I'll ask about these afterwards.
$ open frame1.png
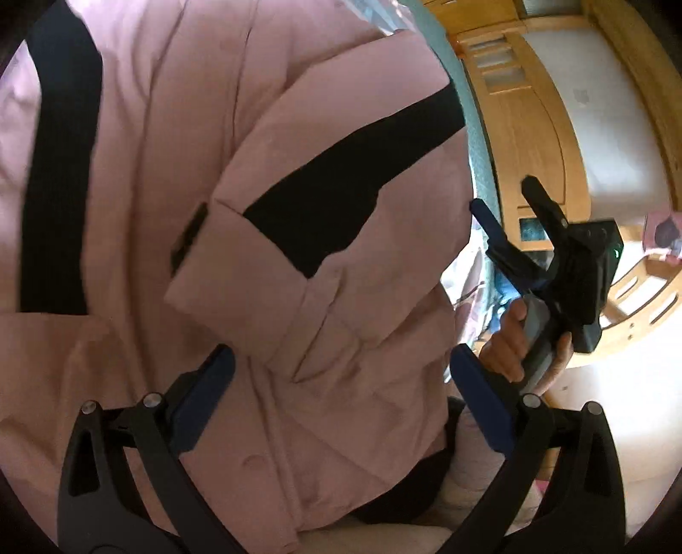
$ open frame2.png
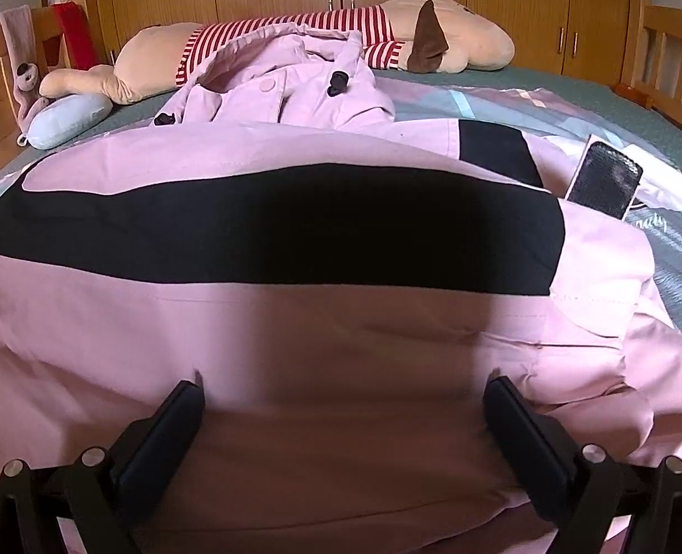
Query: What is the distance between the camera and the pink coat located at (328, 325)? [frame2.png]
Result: 10.5 centimetres
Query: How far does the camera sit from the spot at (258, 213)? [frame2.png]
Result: 11.1 centimetres
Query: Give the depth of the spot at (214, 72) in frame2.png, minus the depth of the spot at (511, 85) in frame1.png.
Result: -50.4 centimetres
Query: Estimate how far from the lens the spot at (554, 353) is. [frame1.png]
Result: 16.9 centimetres
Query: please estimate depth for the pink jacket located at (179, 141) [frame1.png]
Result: 11.5 centimetres
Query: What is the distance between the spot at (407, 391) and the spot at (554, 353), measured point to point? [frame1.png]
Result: 14.5 centimetres
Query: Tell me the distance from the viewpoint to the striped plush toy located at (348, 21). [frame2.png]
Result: 65.4 centimetres
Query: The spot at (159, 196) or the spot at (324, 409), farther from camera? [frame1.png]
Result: the spot at (324, 409)
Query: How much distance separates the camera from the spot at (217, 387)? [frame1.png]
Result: 8.8 centimetres
